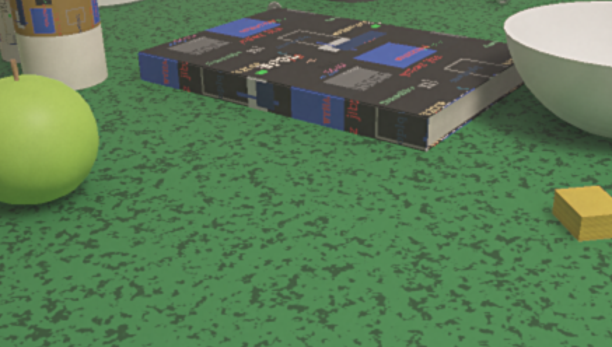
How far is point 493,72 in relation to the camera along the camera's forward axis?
0.498 metres

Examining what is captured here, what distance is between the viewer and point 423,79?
489 mm

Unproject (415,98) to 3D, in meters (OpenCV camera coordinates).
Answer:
(0.065, -0.045, 0.456)

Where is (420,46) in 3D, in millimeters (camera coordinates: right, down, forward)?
(83, -92, 555)

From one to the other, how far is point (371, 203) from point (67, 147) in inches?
5.90

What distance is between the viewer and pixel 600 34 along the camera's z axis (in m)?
0.521

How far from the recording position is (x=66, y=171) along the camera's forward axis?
14.51 inches

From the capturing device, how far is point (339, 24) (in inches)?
24.32

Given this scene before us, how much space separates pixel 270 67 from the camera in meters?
0.517

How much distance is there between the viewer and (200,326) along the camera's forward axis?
293 mm

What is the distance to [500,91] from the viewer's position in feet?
1.682

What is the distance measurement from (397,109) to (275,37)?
18.0 cm

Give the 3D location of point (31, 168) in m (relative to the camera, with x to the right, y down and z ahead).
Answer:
(-0.128, -0.002, 0.357)

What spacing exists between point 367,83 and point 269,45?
0.113 meters

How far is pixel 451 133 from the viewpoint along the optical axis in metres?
0.460
